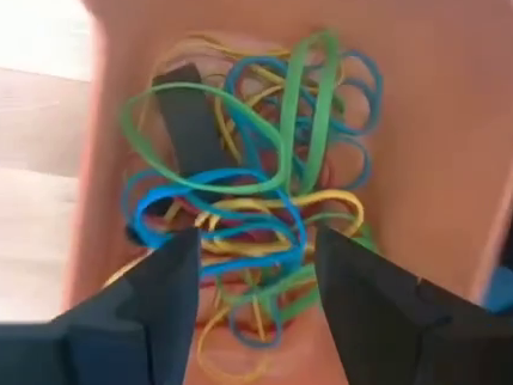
Pointing the fingers straight at the bin at [488, 116] calls for a shift of 8.2 centimetres to the right and 2.7 centimetres up.
For the fingertips to be even with the bin at [488, 116], the arm must advance 3.8 centimetres.
